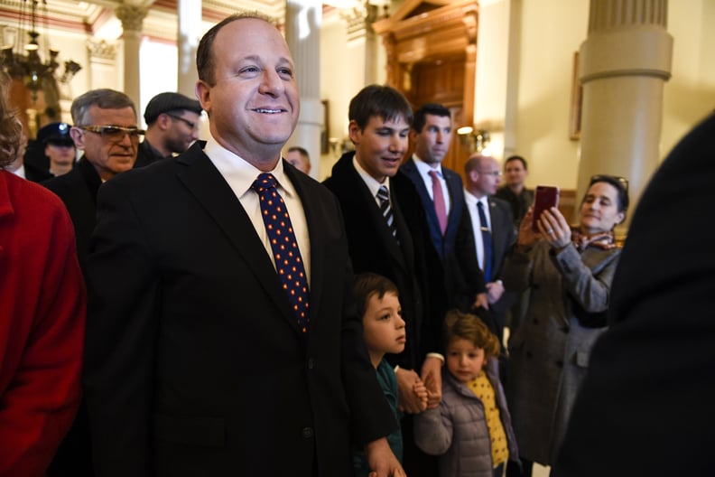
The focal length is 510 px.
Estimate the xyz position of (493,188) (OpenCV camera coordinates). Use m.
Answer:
(1.04, -0.38, 3.93)

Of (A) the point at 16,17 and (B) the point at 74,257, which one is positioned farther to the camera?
(A) the point at 16,17

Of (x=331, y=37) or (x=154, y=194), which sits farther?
(x=331, y=37)

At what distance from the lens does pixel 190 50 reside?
26.4 ft

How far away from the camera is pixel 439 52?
30.5 ft

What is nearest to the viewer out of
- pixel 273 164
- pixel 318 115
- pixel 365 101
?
pixel 273 164

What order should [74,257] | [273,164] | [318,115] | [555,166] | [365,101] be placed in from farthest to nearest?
[555,166], [318,115], [365,101], [273,164], [74,257]

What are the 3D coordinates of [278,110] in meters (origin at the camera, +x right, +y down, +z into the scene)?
(-0.20, -0.32, 1.30)

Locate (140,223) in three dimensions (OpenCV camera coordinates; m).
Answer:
(-0.47, -0.03, 1.12)

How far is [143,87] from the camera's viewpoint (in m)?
14.2

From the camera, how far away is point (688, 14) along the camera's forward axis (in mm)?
6262

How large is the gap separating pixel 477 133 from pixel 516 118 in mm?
677

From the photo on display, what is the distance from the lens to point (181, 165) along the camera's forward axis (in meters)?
1.26

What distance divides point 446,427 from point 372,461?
714mm

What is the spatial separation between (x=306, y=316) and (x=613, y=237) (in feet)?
5.92

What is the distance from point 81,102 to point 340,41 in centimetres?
985

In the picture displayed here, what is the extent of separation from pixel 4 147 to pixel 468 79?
8.37 metres

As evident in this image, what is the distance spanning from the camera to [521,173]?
5613 mm

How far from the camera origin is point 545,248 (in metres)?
2.55

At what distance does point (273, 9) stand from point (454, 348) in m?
11.9

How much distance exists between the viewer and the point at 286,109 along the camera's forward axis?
1315mm

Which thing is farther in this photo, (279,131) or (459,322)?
(459,322)

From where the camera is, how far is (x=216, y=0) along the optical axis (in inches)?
471
